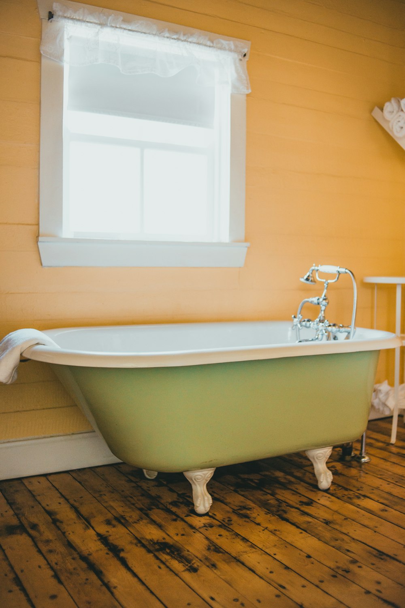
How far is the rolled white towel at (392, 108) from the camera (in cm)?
302.3
